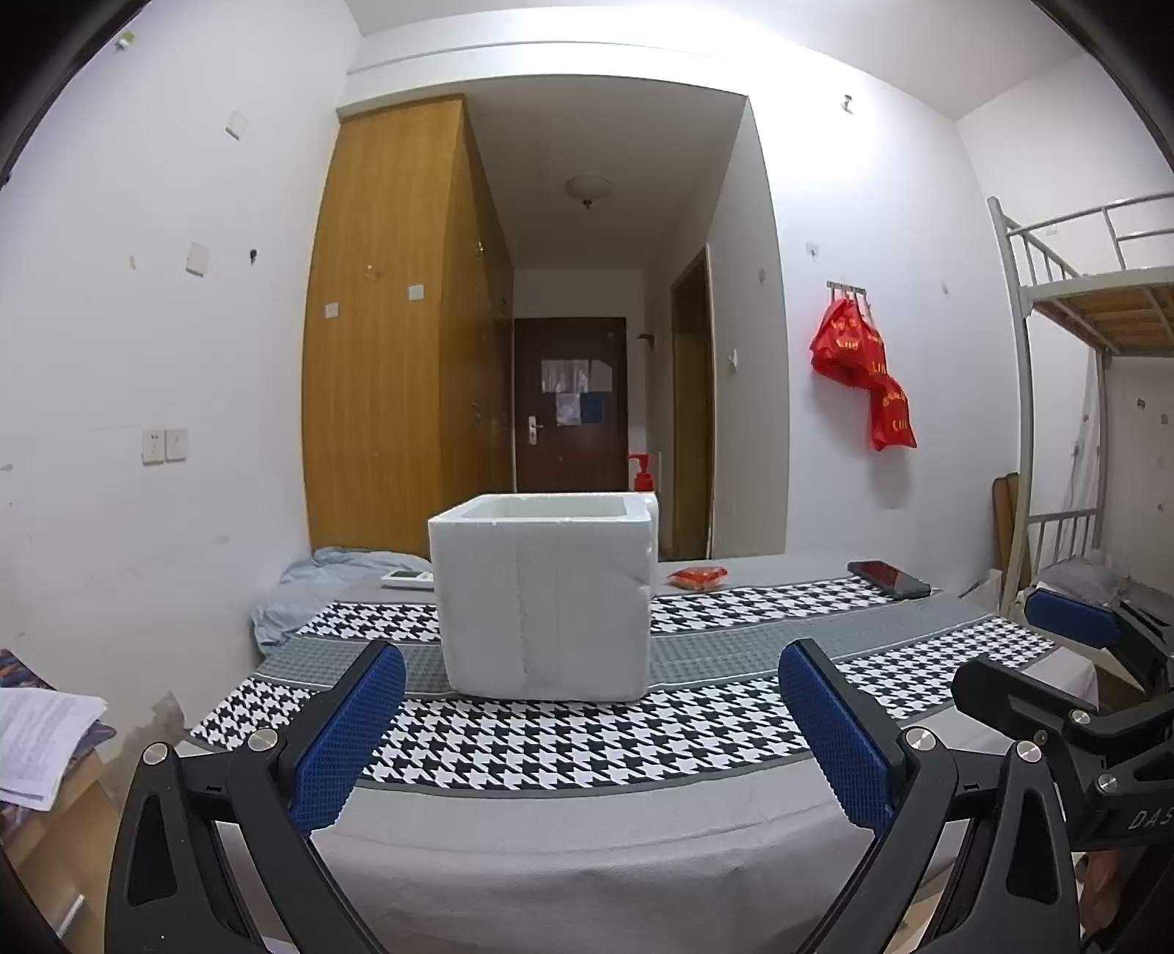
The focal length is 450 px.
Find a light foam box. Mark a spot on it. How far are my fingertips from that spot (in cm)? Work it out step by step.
Where the fingertips would meet: pixel (589, 628), depth ≈ 13.1 cm
Light foam box: pixel (544, 599), depth ≈ 34.9 cm
Ahead = object depth - fingertip depth = 34.9 - 13.1 = 21.8 cm
Right of the fingertips ≈ -3.6 cm
Down from the fingertips ≈ 3.4 cm
Total distance = √(ahead² + right² + down²) = √(21.8² + (-3.6)² + 3.4²) = 22.4 cm
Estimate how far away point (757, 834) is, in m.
0.204
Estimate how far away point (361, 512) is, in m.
1.567
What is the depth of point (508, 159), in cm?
193.7
